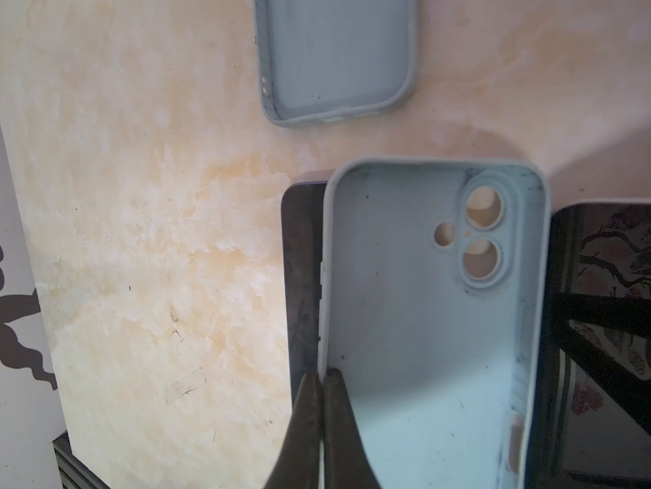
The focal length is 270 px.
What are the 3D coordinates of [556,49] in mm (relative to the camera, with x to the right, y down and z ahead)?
(75, -60, 88)

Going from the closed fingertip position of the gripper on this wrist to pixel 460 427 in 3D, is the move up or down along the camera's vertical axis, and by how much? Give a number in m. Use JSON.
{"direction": "down", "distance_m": 0.017}

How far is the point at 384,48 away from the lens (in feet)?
0.357

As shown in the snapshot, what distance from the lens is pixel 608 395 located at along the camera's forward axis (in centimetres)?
9.5

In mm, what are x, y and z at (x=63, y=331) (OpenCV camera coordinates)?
(-320, 98, 331)

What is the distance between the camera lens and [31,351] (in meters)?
0.401

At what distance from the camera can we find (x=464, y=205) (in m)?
0.095

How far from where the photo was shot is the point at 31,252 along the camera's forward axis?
334 millimetres

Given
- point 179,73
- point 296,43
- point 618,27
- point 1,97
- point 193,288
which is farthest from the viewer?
point 1,97

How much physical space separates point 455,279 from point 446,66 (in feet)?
0.246

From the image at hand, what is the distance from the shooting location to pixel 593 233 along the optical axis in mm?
87

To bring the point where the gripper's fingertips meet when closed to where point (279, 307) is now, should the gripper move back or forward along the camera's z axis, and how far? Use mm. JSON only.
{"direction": "forward", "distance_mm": 68}

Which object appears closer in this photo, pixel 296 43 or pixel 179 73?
pixel 296 43

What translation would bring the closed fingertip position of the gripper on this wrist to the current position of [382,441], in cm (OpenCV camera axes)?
(2.4, 2.2, 1.0)

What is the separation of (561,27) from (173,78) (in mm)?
195

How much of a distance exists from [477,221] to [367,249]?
4.0cm

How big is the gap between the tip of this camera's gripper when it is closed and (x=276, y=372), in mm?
88

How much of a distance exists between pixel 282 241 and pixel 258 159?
0.150 feet

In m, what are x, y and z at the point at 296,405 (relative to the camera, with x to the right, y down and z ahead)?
(-0.008, 0.042, 0.078)

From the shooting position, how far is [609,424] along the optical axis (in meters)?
0.097

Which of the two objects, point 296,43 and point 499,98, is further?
point 296,43

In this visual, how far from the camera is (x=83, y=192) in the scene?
24.8 centimetres

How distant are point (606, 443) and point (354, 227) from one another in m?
0.110

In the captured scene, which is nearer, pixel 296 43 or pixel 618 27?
pixel 618 27

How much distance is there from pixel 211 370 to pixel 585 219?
0.226 metres

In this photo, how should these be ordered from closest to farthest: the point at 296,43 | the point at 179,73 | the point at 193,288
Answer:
the point at 296,43
the point at 179,73
the point at 193,288

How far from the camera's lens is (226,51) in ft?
0.481
